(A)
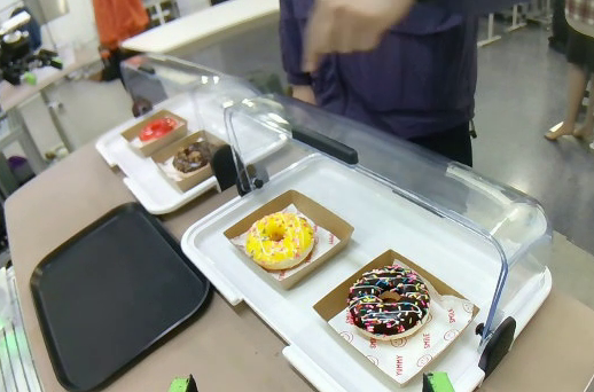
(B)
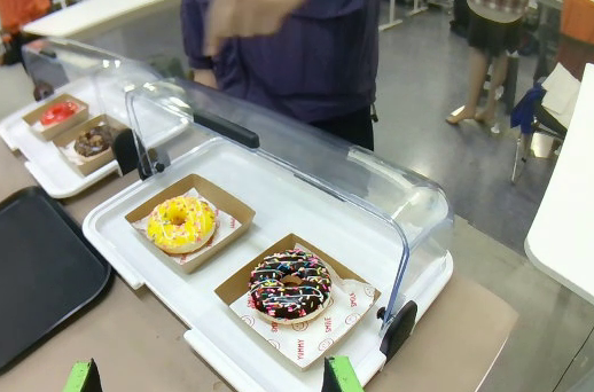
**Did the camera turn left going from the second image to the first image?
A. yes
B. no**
A.

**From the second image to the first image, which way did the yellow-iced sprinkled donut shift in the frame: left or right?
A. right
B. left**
A.

